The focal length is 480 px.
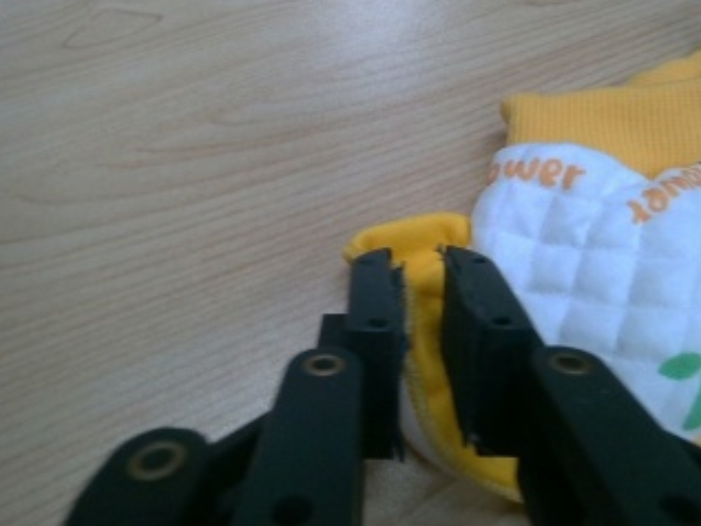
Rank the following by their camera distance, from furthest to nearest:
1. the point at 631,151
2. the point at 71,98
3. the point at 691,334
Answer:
the point at 71,98 → the point at 631,151 → the point at 691,334

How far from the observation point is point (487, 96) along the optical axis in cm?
14.7

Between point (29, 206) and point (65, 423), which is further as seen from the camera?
point (29, 206)

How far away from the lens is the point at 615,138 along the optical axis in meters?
0.116

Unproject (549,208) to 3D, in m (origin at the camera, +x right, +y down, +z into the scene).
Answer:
(0.044, -0.012, 0.105)

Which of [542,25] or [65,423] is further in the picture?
[542,25]

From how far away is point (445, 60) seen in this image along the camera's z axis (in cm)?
15.3

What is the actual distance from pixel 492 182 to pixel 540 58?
7.4cm

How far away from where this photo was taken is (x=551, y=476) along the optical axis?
0.064 m

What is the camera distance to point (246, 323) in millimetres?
113

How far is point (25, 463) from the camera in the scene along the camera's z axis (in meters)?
0.100

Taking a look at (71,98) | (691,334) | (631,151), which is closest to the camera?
(691,334)

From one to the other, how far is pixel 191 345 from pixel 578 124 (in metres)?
0.108

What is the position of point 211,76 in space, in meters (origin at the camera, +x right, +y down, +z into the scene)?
(-0.043, -0.057, 0.148)

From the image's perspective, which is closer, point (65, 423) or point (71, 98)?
point (65, 423)

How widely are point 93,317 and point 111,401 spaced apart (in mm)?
21

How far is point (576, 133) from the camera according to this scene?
117mm

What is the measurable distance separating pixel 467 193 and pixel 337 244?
0.039m

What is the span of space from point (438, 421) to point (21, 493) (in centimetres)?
8.4

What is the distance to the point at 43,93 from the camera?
14.4 cm

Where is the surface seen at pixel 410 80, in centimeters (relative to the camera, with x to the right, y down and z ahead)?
(1.9, -5.7, 14.9)

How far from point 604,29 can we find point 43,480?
0.206 meters

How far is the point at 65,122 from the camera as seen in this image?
139 mm
